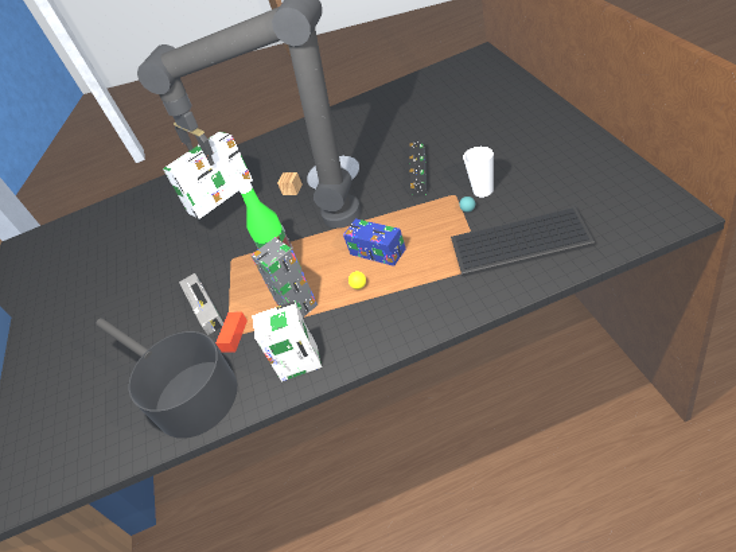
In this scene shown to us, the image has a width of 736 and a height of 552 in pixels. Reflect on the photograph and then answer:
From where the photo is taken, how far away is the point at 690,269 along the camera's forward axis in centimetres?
153.1

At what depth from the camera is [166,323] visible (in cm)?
153.7

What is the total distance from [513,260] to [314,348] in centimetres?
48.9

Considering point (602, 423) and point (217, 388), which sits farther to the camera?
point (602, 423)

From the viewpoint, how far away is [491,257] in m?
1.394

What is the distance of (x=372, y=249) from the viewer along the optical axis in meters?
1.473

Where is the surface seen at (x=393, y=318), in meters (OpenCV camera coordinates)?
(0.057, 0.095, 1.365)

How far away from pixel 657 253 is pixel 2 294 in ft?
5.926

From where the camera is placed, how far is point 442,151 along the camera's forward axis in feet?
5.736

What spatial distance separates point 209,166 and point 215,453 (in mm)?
1153

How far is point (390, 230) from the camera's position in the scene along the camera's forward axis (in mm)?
1458

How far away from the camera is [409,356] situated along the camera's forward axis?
4.217ft

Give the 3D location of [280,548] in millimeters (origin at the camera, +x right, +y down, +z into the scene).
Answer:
(-280, 869, 1943)

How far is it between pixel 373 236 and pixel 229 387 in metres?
0.485

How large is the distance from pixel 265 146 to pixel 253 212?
0.704 m

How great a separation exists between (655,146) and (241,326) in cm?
107.7

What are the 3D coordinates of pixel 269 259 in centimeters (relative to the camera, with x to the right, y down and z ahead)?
(-21.4, -3.7, 130.7)

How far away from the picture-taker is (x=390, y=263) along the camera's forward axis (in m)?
1.473

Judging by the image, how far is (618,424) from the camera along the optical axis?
1.955 meters
